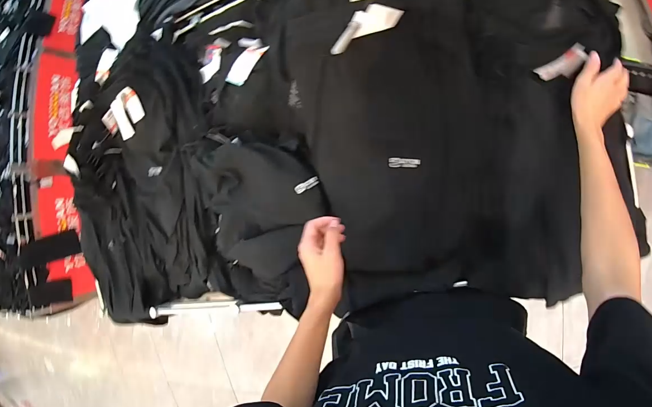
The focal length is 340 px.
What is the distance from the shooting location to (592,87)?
36.1cm

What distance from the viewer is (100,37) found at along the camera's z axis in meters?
0.832

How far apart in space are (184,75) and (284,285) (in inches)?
20.90

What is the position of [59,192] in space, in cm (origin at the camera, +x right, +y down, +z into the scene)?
(-140.0, -8.8, 139.1)

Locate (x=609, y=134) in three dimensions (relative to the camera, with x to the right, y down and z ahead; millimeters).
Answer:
(476, -130, 430)

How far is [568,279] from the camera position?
0.477 m

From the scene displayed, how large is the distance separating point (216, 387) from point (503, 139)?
194.5 cm

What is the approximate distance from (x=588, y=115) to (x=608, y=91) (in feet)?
0.212

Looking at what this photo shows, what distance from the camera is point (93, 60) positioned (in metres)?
0.853

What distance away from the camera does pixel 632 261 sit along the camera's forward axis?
10.27 inches

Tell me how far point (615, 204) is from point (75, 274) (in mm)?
1917

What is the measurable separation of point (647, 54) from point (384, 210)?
1.447 m

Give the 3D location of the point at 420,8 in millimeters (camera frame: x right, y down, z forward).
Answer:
(131, -293, 435)

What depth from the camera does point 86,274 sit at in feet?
4.537

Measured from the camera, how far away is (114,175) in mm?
836

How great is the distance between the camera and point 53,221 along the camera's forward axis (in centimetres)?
133.5

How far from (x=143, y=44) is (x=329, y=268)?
0.671m

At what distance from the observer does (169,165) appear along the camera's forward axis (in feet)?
2.534

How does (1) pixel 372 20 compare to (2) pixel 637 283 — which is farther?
(1) pixel 372 20
